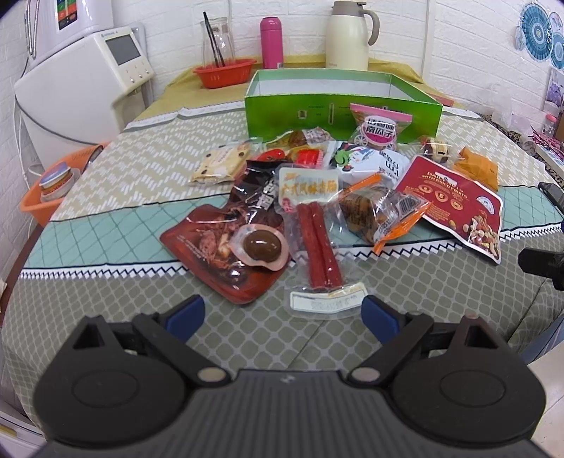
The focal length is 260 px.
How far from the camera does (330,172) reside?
8.97 inches

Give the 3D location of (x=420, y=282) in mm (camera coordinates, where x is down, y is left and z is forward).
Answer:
(38, -101, 185)

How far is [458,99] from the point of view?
32.00 inches

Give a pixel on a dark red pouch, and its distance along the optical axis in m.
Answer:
(226, 243), 0.203 m

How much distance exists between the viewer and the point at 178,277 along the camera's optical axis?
0.637 ft

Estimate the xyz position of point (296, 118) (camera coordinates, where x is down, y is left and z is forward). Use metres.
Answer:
(-0.151, -0.008, 0.320)

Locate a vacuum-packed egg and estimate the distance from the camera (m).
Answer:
(261,247), 0.195 m

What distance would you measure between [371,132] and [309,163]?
0.289ft

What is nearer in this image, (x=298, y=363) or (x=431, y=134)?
(x=298, y=363)

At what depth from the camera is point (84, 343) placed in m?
0.064

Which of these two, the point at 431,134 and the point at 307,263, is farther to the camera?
the point at 431,134

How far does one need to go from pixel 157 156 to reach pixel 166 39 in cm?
62.2

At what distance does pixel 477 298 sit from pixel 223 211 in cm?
23.2

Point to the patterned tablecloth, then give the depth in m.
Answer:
[106,183], 0.304 m

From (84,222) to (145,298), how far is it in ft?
0.540

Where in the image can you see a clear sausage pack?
[319,247]

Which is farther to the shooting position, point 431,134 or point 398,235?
point 431,134

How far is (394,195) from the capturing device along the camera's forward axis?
0.191m

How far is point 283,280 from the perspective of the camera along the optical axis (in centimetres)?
18.8

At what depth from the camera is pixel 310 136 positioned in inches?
11.93

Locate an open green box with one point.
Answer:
[338, 106]

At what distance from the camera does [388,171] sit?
0.249m
